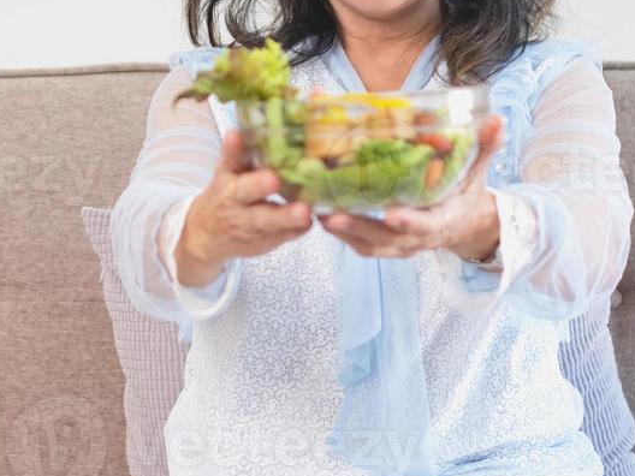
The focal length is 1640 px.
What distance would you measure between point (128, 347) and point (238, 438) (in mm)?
199

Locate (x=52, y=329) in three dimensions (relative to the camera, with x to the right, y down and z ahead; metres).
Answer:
(-0.27, 0.10, 1.69)

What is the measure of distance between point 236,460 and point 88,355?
30cm

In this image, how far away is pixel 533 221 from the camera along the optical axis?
4.20 feet

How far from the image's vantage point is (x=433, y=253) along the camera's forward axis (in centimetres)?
148

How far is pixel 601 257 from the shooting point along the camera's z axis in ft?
4.47

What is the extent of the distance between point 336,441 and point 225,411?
4.1 inches

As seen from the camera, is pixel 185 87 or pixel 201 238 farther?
pixel 185 87

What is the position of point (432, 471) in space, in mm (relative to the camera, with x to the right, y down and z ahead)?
(95, 196, 1400)

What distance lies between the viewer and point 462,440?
4.73ft

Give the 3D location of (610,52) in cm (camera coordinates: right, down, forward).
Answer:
(64, -41, 372)

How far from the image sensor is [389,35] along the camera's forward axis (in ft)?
5.42

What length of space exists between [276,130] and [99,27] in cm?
260

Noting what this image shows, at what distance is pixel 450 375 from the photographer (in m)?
1.46

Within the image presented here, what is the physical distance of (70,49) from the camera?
3.63 meters

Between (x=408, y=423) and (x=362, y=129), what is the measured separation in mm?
403

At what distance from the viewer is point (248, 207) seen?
1177mm

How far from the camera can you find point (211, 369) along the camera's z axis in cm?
148

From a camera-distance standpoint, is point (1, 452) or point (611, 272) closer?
point (611, 272)

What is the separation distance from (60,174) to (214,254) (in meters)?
0.51
